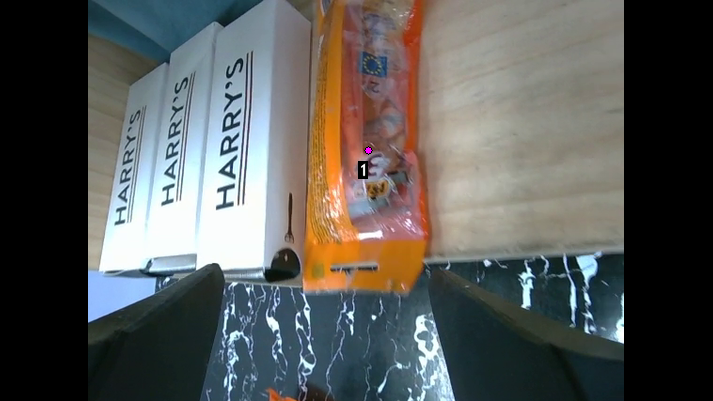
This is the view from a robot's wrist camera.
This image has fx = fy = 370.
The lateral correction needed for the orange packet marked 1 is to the right.
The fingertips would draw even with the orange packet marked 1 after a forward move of 2 in.
